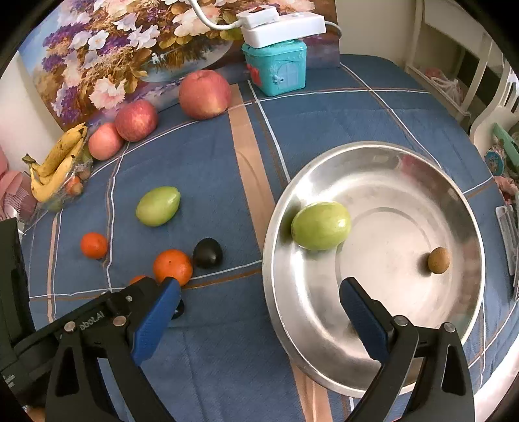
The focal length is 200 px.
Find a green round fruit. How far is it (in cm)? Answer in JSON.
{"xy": [323, 224], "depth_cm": 14.2}
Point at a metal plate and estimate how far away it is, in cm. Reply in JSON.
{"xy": [406, 208], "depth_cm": 16.6}
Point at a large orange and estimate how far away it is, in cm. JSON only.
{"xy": [172, 263], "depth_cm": 15.9}
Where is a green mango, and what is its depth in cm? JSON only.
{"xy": [157, 205], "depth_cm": 18.1}
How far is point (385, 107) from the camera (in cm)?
22.2
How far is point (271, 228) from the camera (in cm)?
15.1
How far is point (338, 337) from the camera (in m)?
0.138
